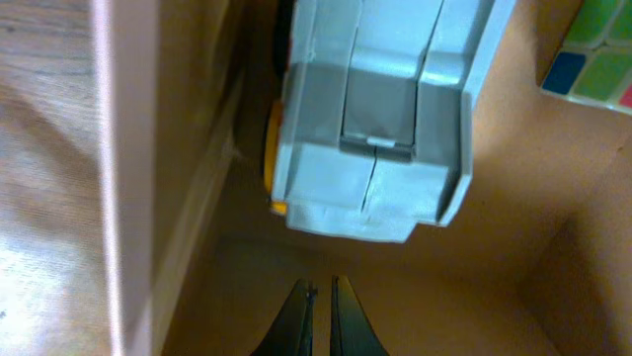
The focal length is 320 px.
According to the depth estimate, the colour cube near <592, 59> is 0.116 m from the camera.
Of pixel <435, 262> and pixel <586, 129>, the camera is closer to pixel <586, 129>.
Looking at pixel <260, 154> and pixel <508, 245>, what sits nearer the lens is pixel <260, 154>.
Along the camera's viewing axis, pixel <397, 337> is 0.154 m out.
